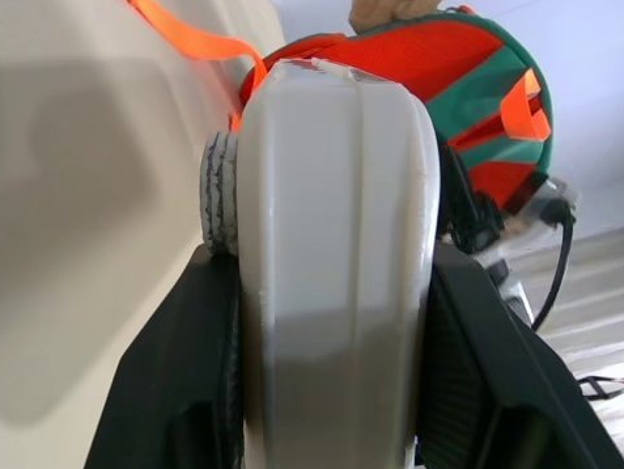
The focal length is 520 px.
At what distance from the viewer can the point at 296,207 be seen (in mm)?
68

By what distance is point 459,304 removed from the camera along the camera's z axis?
0.069m

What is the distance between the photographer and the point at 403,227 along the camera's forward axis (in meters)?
0.069

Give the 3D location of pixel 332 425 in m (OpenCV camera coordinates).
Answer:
(0.003, 0.028, 0.076)

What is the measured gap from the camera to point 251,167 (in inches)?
2.72

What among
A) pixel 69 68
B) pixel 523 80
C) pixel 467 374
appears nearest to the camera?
pixel 467 374

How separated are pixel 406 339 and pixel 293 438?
0.022 m

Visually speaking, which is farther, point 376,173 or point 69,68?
point 69,68

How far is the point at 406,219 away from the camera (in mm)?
68

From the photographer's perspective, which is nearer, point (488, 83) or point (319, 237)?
point (319, 237)

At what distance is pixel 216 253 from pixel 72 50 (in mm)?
152

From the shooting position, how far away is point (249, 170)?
0.070 meters

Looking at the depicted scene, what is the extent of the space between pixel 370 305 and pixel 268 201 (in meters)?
0.020

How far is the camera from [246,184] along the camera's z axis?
70mm

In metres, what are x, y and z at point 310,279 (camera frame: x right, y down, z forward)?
(0.000, 0.006, 0.069)

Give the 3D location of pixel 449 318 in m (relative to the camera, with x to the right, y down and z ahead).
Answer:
(0.017, 0.011, 0.067)

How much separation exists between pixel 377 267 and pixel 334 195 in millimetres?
11

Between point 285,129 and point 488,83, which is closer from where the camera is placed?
point 285,129

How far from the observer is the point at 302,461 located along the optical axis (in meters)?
0.079

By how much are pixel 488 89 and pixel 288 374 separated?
12.53 inches

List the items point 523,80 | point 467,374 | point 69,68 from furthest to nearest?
point 523,80, point 69,68, point 467,374

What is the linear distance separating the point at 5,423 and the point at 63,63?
127mm

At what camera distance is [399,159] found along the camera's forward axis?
69 millimetres
